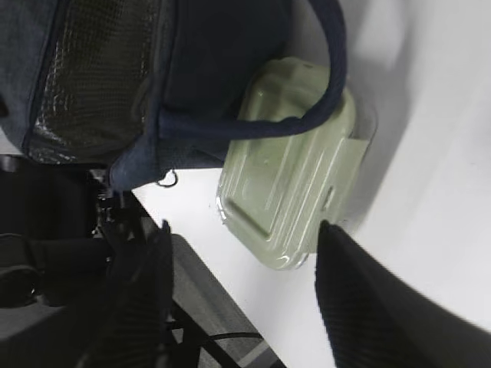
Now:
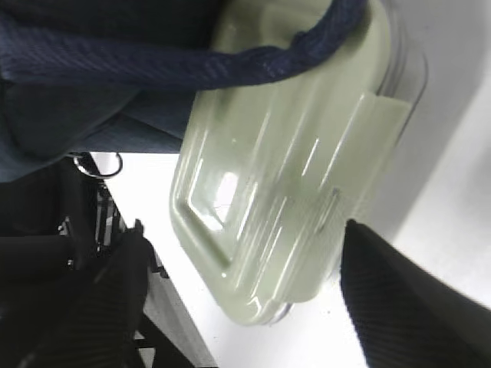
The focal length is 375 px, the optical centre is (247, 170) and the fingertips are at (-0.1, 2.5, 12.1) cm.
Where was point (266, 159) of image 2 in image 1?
[289, 171]
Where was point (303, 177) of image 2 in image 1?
[313, 181]
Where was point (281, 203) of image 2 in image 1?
[300, 197]
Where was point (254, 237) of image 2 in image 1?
[284, 217]
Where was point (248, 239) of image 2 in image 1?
[280, 219]
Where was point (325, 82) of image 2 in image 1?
[322, 131]
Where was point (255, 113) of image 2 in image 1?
[279, 146]
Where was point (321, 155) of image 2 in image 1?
[322, 169]
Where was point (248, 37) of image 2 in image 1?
[272, 100]
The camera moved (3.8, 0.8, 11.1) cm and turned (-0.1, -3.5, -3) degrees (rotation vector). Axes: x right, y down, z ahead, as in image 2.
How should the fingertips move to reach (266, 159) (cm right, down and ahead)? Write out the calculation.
Same point in image 1: (289, 171)
Lens distortion: small
Corrected for the turn = (289, 171) rotated by (0.1, 3.5, 3) degrees = (312, 173)
Disparity in x = 312 − 266 = 46 px
Pixels from centre = 312 − 247 = 65 px
Depth = (focal length × move right − pixels from centre × move ahead) ÷ disparity = (375 × 3.8 − 65 × 11.1) ÷ 46 = (1425 − 721.5) ÷ 46 = 703.5 ÷ 46 = 15.3 cm
Right of the camera = (x − centre x) × depth ÷ focal length = (266 − 247) × 15.3 ÷ 375 = 0.8 cm
Down from the camera = (y − centre y) × depth ÷ focal length = (159 − 170) × 15.3 ÷ 375 = -0.4 cm
From the fingertips = (right, down, depth) − fingertips = (0.8, -0.4, 15.3) − (-0.1, 2.5, 12.1) = (0.9, -2.9, 3.2) cm
Between the fingers? no
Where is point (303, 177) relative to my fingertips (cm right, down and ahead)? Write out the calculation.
Same point in image 1: (313, 181)
Lens distortion: small
Corrected for the turn = (313, 181) rotated by (0.1, 3.5, 3) degrees = (336, 185)
Disparity in x = 336 − 303 = 33 px
Pixels from centre = 336 − 247 = 89 px
Depth = (focal length × move right − pixels from centre × move ahead) ÷ disparity = (375 × 3.8 − 89 × 11.1) ÷ 33 = (1425 − 987.9) ÷ 33 = 437.1 ÷ 33 = 13.2 cm
Right of the camera = (x − centre x) × depth ÷ focal length = (303 − 247) × 13.2 ÷ 375 = 2.0 cm
Down from the camera = (y − centre y) × depth ÷ focal length = (177 − 170) × 13.2 ÷ 375 = 0.2 cm
From the fingertips = (right, down, depth) − fingertips = (2.0, 0.2, 13.2) − (-0.1, 2.5, 12.1) = (2.1, -2.3, 1.1) cm
Between the fingers? no
